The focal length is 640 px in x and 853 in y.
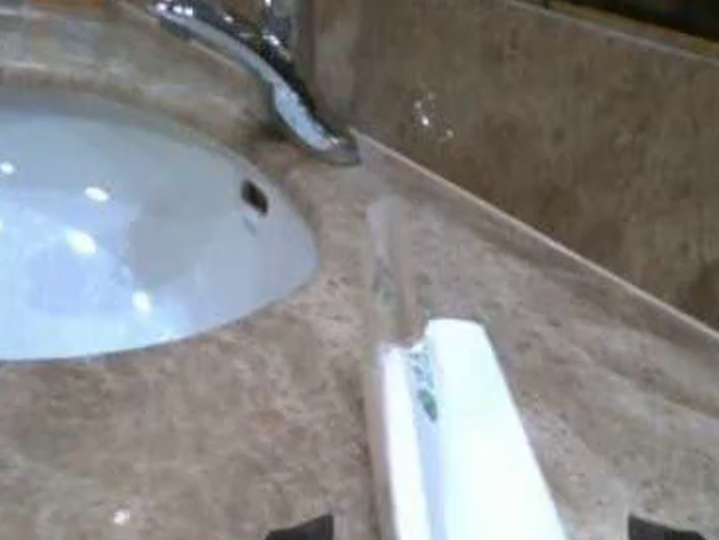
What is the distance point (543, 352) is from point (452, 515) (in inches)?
5.88

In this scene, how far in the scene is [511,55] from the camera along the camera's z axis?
1.613 feet

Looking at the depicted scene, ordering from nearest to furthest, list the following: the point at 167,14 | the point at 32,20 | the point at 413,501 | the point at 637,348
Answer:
the point at 413,501, the point at 637,348, the point at 167,14, the point at 32,20

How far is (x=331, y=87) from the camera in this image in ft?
2.201

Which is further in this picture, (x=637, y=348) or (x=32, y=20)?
(x=32, y=20)

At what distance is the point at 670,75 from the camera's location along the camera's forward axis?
0.395 metres

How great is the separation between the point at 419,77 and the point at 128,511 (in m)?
0.416

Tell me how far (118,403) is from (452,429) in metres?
0.137

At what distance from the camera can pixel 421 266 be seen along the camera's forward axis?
1.368ft

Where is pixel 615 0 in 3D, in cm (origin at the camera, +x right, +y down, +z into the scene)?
(17.3, -13.7, 42.2)

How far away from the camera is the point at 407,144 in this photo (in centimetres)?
59.2

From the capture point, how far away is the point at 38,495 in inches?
9.00

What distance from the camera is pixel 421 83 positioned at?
0.571m

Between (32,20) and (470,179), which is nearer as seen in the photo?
(470,179)

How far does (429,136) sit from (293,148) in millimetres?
120

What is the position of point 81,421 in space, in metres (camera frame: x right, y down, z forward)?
(-0.107, 0.045, 0.263)

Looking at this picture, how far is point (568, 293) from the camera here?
0.407 metres
